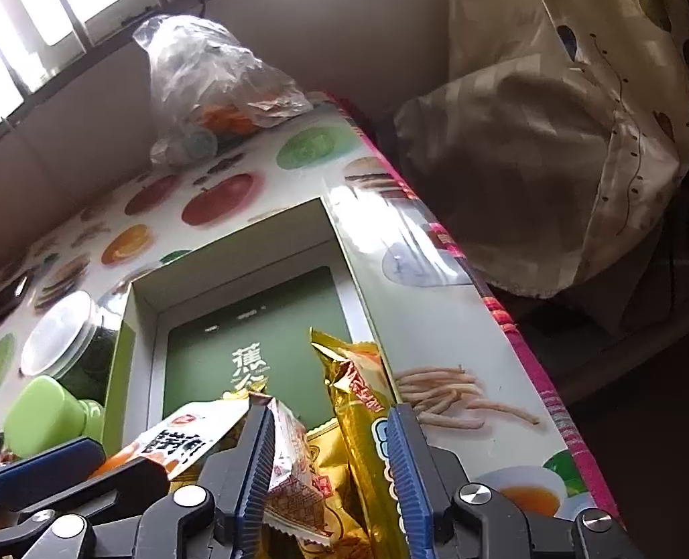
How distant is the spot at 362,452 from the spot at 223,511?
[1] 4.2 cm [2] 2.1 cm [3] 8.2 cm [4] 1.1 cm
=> 3
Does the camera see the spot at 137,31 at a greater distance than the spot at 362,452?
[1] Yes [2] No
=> 1
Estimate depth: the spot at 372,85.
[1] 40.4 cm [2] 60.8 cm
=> 2
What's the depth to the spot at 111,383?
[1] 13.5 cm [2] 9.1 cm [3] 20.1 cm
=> 3
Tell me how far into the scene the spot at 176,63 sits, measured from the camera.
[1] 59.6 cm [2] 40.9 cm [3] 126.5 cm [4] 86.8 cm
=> 2
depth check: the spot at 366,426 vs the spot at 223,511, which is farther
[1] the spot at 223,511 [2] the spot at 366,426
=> 2
